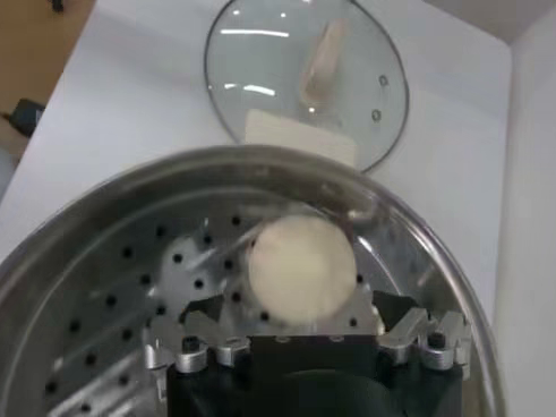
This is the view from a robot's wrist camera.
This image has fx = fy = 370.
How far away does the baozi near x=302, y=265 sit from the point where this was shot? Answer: Around 241 mm.
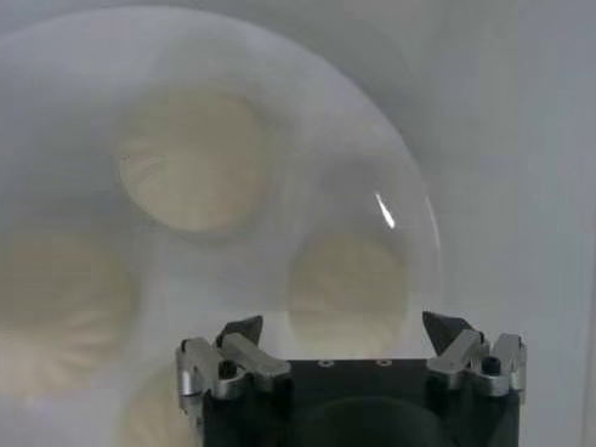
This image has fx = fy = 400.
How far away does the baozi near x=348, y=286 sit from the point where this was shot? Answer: Around 263 mm.
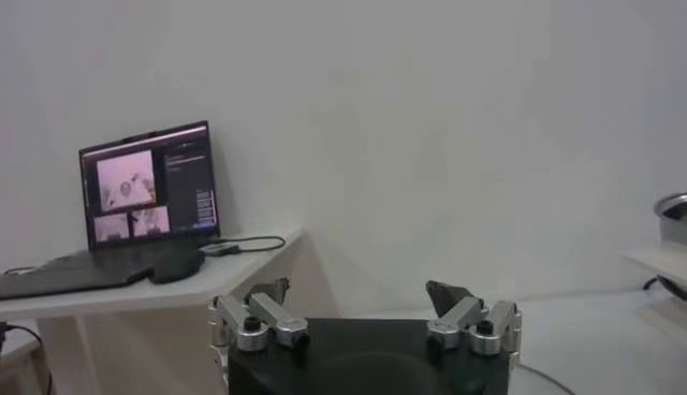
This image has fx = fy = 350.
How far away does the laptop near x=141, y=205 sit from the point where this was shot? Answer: Around 805 mm.
